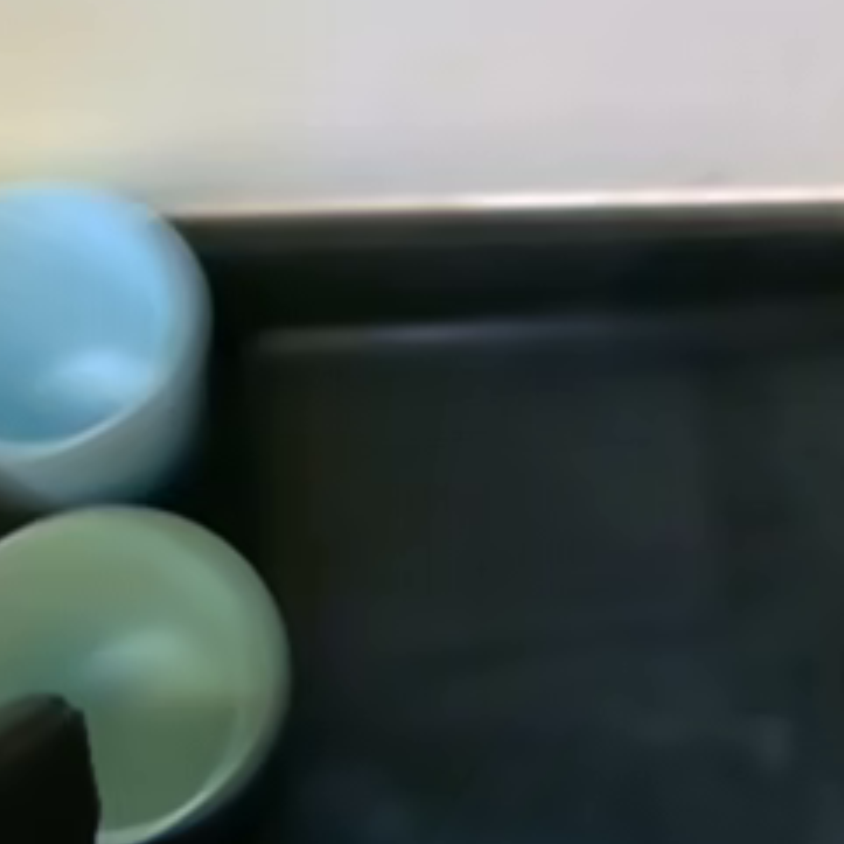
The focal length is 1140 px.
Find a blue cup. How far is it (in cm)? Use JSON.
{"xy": [29, 302], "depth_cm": 28.7}
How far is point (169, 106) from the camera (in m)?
0.271
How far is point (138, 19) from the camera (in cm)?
24.4
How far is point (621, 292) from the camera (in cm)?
39.0
